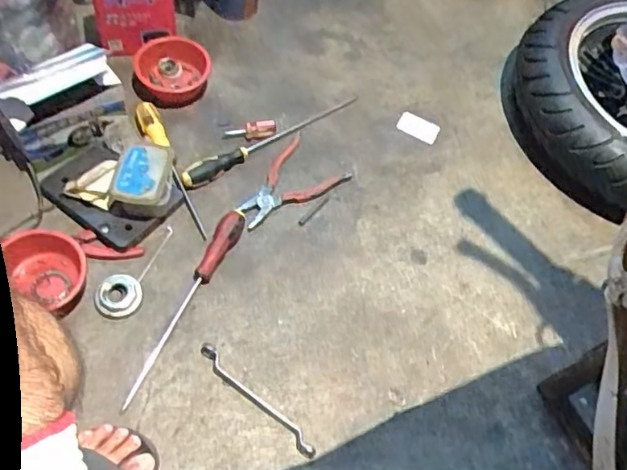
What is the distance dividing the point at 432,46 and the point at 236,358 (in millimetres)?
638

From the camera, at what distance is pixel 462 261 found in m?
0.93

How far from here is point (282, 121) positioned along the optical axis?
985mm

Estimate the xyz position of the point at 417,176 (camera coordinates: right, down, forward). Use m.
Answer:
(0.172, -0.097, 0.996)

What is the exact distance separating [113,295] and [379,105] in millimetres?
541

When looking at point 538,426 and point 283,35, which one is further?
point 283,35

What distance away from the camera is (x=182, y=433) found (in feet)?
2.45

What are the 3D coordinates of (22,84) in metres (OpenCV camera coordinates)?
(-0.396, -0.204, 0.818)

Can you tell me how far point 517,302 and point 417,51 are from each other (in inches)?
18.04

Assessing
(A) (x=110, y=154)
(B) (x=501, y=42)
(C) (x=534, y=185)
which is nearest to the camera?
(A) (x=110, y=154)

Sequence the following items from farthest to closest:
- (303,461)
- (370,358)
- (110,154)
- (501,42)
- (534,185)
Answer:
1. (501,42)
2. (534,185)
3. (110,154)
4. (370,358)
5. (303,461)

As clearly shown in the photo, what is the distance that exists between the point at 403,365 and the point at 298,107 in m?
0.46

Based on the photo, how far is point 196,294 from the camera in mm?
841

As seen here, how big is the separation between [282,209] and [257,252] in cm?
8.5

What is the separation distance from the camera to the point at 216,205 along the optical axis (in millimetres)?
927

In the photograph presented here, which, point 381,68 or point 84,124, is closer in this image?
point 84,124

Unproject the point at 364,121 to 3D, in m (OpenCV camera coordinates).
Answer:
(0.088, -0.197, 1.038)

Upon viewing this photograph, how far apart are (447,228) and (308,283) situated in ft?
0.81

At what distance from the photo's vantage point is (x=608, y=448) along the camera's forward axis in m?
0.48

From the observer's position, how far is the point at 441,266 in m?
0.92

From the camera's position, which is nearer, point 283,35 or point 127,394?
point 127,394

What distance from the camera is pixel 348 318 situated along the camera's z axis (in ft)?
2.82

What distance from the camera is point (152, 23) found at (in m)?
0.98
